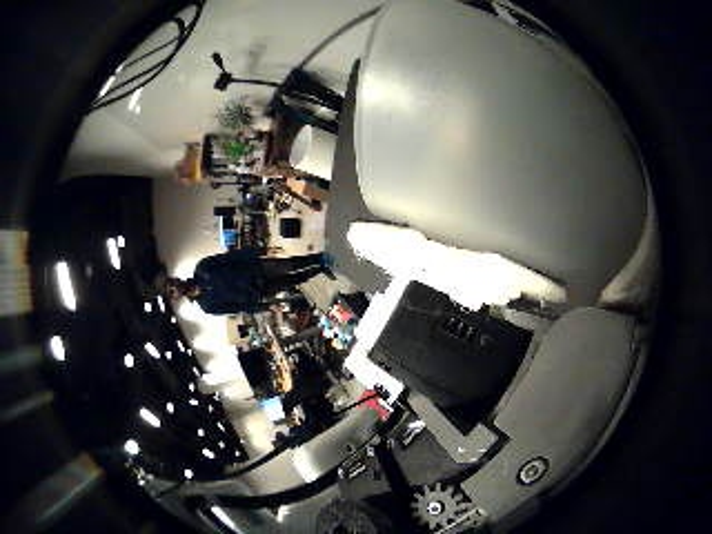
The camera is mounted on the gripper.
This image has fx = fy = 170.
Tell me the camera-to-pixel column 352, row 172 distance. It's 48.1 cm away.
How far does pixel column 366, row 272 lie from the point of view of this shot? Close to 48.8 cm.
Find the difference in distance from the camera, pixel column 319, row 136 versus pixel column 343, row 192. My estimate is 24.1 cm.
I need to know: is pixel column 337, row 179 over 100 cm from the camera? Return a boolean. false
